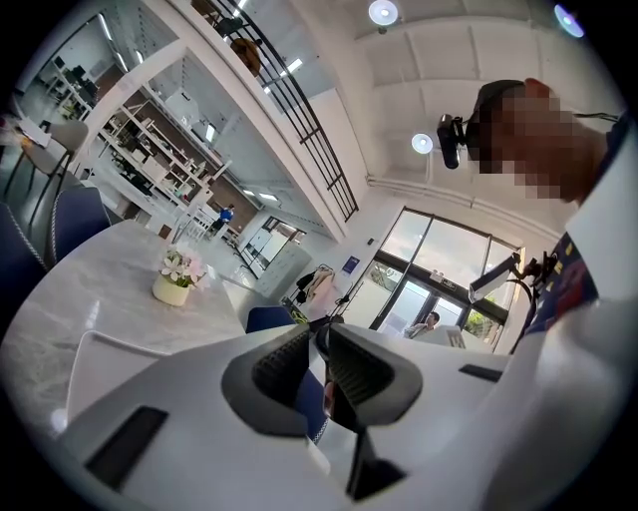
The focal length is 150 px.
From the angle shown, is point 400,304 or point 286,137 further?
point 400,304

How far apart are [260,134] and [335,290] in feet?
11.103

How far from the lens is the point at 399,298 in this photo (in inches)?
124.80

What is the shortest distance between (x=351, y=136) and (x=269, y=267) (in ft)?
14.840

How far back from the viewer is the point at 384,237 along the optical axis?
3.818m

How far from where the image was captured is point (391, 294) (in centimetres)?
320.9

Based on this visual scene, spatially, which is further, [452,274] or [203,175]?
[452,274]

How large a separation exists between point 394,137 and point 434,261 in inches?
135.14

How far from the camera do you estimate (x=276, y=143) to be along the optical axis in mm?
2187

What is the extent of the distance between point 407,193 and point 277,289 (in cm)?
463.6

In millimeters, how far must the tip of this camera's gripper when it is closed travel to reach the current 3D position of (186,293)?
571

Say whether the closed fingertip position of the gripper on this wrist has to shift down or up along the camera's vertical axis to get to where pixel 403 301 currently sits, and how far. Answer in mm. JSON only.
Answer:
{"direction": "down", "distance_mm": 1093}

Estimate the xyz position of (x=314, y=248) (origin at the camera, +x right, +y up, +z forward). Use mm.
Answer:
(-87, 124, 4673)

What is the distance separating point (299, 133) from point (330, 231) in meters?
2.407

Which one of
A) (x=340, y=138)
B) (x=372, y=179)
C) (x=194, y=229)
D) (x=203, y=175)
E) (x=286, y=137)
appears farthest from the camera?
(x=372, y=179)

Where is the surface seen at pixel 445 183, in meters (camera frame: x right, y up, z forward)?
(3.286, 1.773, 3.007)

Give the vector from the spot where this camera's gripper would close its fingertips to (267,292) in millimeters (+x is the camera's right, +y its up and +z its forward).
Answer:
(-1439, -1129, 4057)

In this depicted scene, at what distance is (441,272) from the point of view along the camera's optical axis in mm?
2934

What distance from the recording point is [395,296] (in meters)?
3.171

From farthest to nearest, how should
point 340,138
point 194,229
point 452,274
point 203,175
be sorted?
point 194,229
point 340,138
point 452,274
point 203,175

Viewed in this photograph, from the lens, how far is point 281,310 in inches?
37.57

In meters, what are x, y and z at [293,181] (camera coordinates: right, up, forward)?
(-0.466, 1.395, 2.799)

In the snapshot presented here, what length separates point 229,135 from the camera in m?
2.867

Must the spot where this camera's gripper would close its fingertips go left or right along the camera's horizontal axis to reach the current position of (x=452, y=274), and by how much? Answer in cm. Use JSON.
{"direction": "right", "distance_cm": 309.9}

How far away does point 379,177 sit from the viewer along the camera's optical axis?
4354 mm

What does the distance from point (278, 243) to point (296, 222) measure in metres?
1.029
